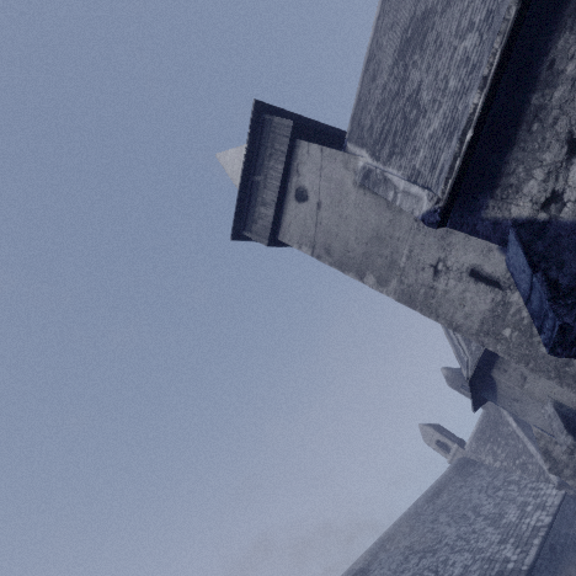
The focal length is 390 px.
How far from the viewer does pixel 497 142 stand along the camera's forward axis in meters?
5.65

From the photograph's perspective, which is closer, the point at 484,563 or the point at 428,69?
the point at 428,69

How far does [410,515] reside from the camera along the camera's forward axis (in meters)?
23.0

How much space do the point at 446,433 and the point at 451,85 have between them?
100 ft

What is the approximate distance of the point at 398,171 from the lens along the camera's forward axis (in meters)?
8.17

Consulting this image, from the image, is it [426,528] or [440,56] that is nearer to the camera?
[440,56]

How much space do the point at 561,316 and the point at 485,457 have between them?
88.6 feet

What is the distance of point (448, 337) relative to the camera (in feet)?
50.7

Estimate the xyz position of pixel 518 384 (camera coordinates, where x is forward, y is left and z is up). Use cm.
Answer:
(1151, -724, -303)

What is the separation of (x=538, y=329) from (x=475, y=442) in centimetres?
2770

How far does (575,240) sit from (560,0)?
3029 mm

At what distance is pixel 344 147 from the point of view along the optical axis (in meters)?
12.9

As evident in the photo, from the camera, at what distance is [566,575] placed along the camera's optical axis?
14.1 metres

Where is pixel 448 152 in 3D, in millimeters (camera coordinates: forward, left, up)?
(5980, -2471, 2055)

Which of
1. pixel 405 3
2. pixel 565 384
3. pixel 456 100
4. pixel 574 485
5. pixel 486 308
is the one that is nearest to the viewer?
pixel 456 100

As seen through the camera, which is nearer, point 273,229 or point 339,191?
point 339,191

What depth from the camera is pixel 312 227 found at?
11.9 metres

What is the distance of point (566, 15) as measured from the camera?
16.3 feet

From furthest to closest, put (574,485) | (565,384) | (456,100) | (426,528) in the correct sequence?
1. (426,528)
2. (574,485)
3. (565,384)
4. (456,100)

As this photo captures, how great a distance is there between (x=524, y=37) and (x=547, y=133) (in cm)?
133

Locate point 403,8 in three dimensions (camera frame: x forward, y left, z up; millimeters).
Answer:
(9571, -2753, 6520)

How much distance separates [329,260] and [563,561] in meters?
16.3

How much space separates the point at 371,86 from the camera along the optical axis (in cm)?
1104
